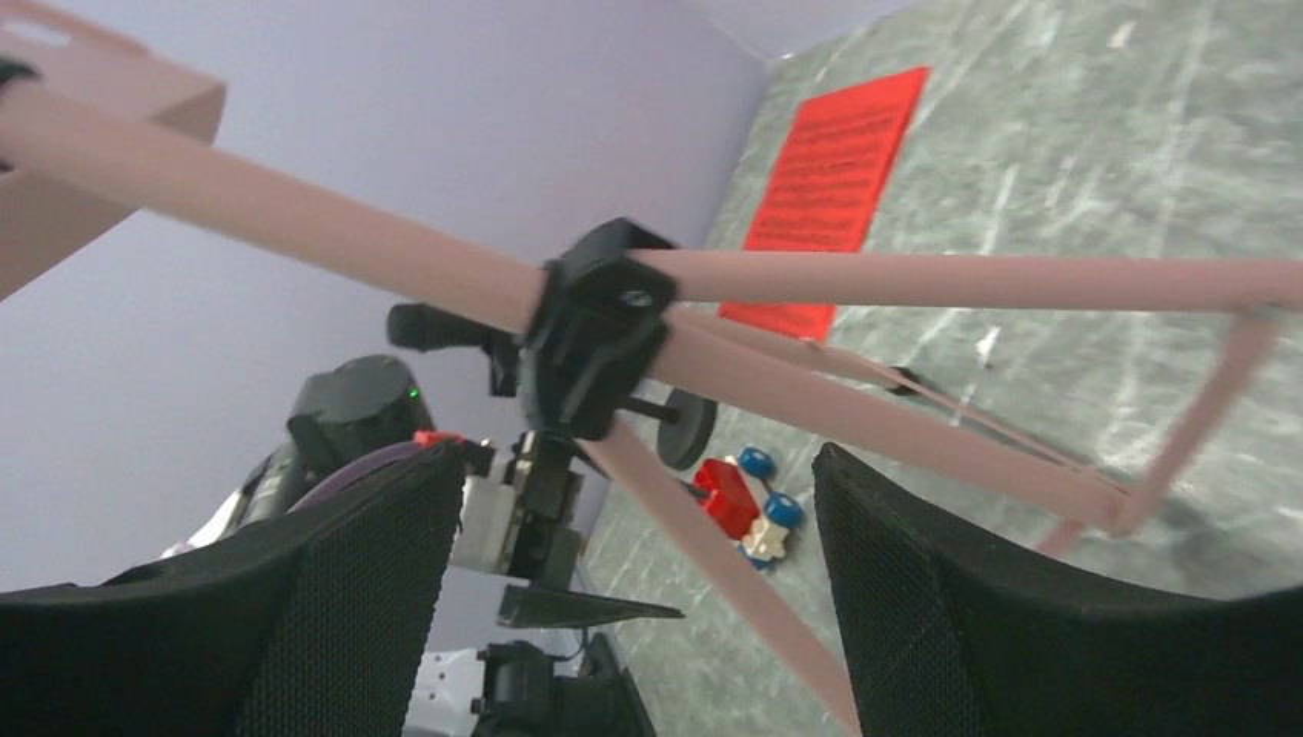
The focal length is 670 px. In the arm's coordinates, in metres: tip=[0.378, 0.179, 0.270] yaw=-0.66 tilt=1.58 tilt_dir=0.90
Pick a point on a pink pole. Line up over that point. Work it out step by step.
Pink pole: pixel (1011, 283)
Going straight down, the gripper lands at: (1278, 643)
Offset right in the picture ≈ 0.056 m (as if seen from straight overhead; perspective puts the point's pixel left of the landing spot)
Offset up in the picture ≈ 0.042 m
Picture right, in the arm's axes = (cos(yaw), sin(yaw)) = (cos(-0.66), sin(-0.66)) = (0.790, -0.613)
Picture up, in the arm's axes = (-sin(yaw), cos(yaw)) = (0.613, 0.790)
Move = offset right × picture right + offset up × picture up = 0.056 × (0.790, -0.613) + 0.042 × (0.613, 0.790) = (0.070, -0.001) m
Goal = tip + move = (0.378, 0.179) + (0.070, -0.001) = (0.448, 0.178) m
Length of the move = √(0.070² + (-0.001)²) = 0.070 m
Already lined up (within 0.02 m)? 0.070 ≥ 0.02, so no
